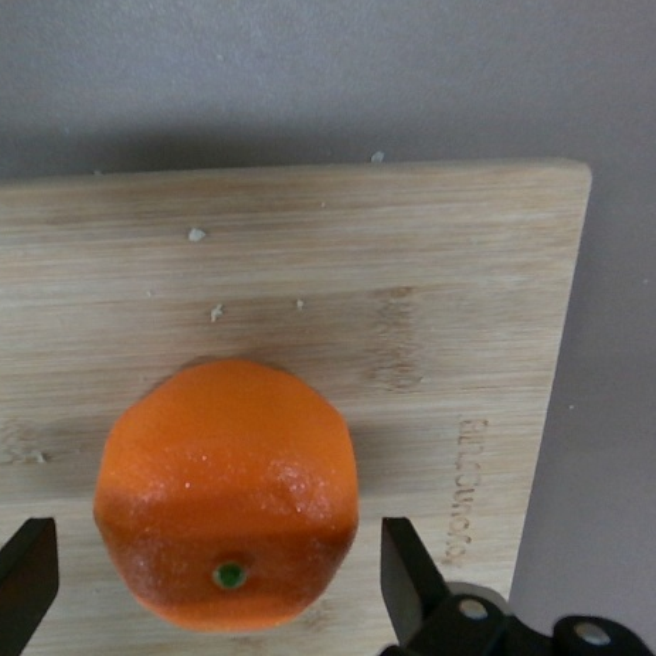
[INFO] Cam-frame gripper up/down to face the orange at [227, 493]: Up
